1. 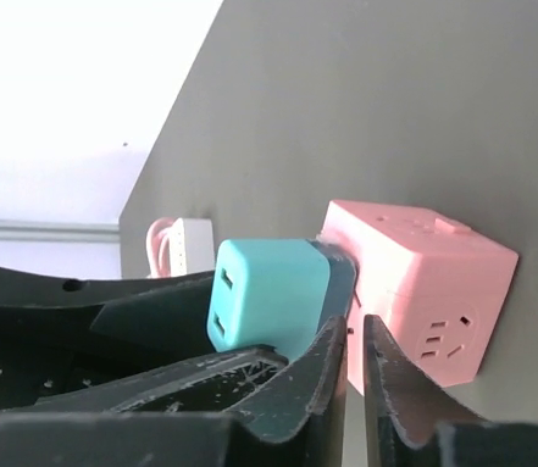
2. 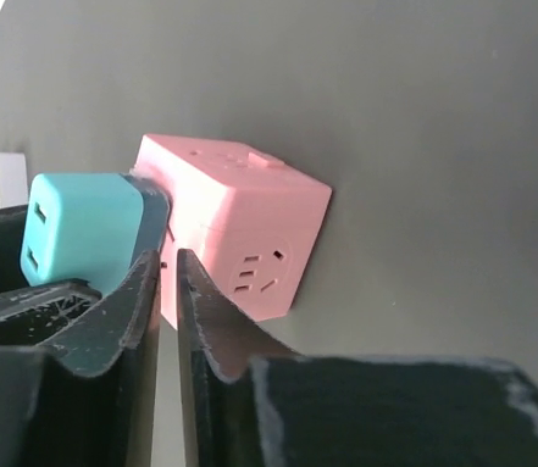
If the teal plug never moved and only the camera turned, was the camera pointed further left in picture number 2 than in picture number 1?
No

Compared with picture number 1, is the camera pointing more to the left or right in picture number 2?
Right

